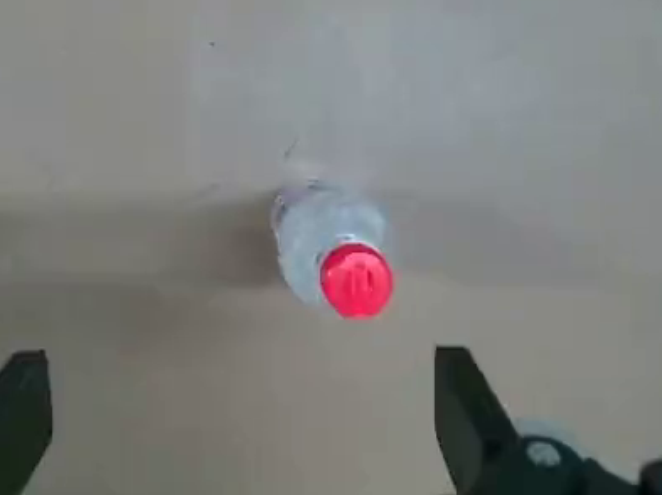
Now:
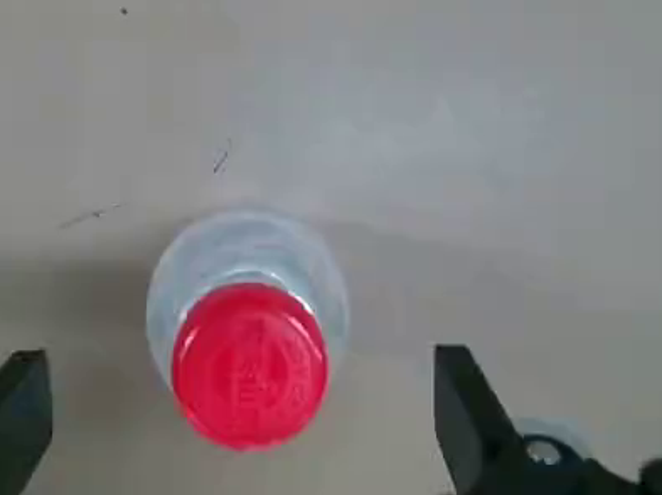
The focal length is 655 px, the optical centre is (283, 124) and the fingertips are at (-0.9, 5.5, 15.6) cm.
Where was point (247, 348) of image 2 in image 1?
[357, 274]
